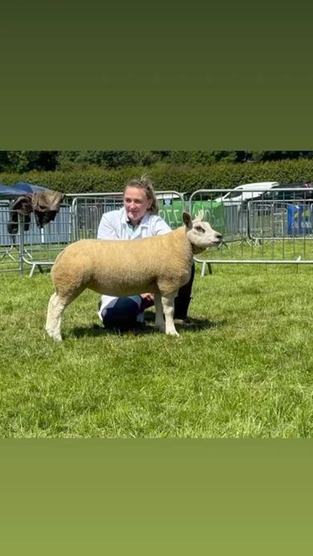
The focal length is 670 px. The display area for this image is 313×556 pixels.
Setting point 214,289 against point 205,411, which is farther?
point 214,289

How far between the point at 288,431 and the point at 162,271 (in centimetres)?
276

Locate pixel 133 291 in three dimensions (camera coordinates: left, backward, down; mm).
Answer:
(203, -5968, 120)

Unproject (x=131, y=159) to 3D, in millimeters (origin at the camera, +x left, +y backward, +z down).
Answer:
(1440, -38429, -6804)

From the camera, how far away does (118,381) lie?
14.3 ft

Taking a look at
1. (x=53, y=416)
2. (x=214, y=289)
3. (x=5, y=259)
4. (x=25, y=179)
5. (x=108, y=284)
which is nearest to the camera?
(x=53, y=416)

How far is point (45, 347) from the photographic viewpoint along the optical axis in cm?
558

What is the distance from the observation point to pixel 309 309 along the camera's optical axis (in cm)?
735

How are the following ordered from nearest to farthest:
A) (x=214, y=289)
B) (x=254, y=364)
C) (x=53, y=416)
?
(x=53, y=416)
(x=254, y=364)
(x=214, y=289)

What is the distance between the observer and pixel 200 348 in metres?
5.40

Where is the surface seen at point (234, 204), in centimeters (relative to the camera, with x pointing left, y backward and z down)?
(-198, -1686, -185)

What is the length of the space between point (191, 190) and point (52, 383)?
31.4 meters

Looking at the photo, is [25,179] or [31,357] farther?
[25,179]

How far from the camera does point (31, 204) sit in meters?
14.3

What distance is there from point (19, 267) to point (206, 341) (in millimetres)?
8642

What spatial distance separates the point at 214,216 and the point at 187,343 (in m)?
11.1

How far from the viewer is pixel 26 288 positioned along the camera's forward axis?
406 inches

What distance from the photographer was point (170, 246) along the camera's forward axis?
6001mm

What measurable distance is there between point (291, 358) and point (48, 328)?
2.23 m

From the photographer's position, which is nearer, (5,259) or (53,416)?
(53,416)

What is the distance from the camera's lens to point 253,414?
3.64 m

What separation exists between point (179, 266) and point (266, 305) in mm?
2212

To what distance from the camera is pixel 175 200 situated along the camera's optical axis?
1925cm
